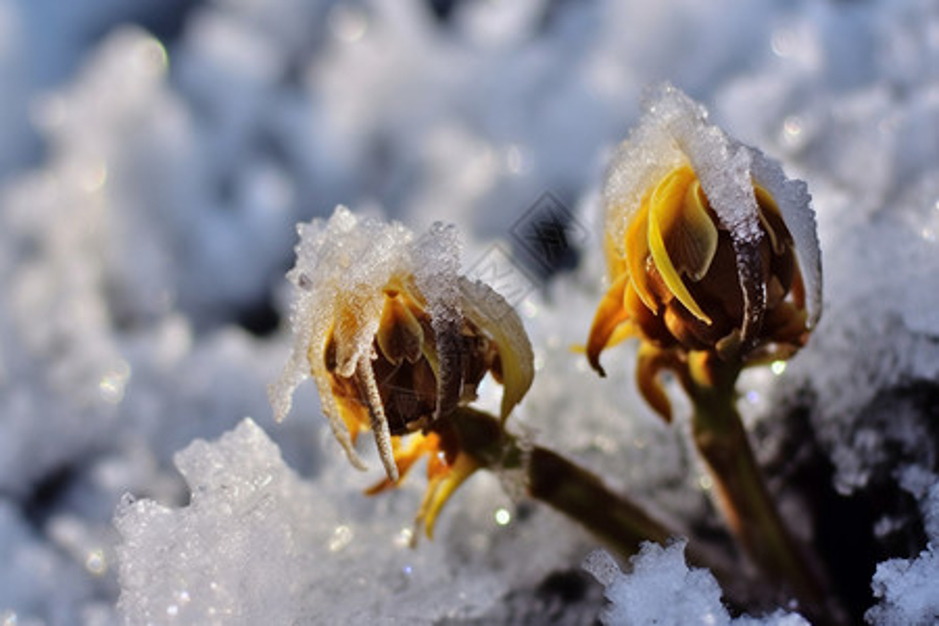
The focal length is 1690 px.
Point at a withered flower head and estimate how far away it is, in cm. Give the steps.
Location: (704, 249)
Endpoints: (675, 90), (720, 357)
Apparent size = sqrt((720 - 675)**2 + (357 - 90)**2) = 271 px
Real size ~ 1.8 cm
Distance from the camera = focal length * real size / apparent size = 1690 * 1.8 / 271 = 11.2 cm
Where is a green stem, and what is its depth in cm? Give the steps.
Location: (743, 478)
Endpoints: (693, 359), (808, 606)
Apparent size = sqrt((808 - 693)**2 + (606 - 359)**2) = 272 px
Real size ~ 2.1 cm
Distance from the camera = focal length * real size / apparent size = 1690 * 2.1 / 272 = 13.0 cm
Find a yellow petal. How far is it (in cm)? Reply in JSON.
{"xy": [681, 236], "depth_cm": 11.3}
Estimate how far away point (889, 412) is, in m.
0.14
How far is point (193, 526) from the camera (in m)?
0.12
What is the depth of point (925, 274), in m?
0.14
